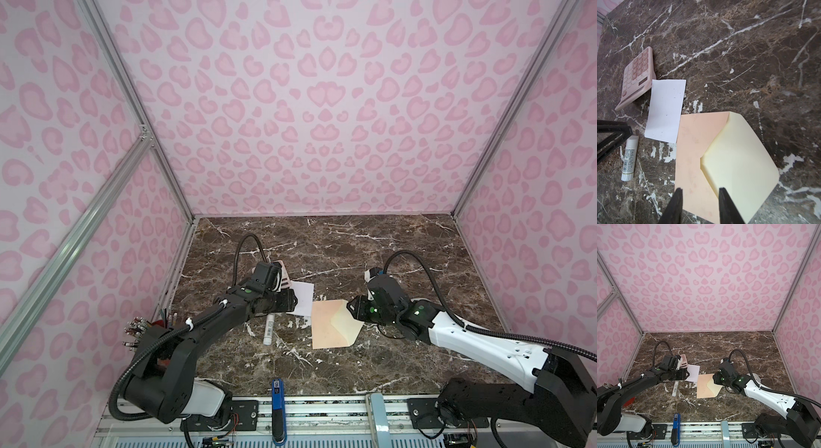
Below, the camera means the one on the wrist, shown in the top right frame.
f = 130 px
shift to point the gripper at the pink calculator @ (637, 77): Left by 15 cm, then up by 2 cm
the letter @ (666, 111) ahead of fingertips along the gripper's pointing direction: 18 cm
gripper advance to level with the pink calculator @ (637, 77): 26 cm
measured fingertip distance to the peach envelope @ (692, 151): 14 cm
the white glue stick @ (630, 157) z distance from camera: 30 cm
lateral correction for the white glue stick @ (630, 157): Left
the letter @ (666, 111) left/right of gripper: Left
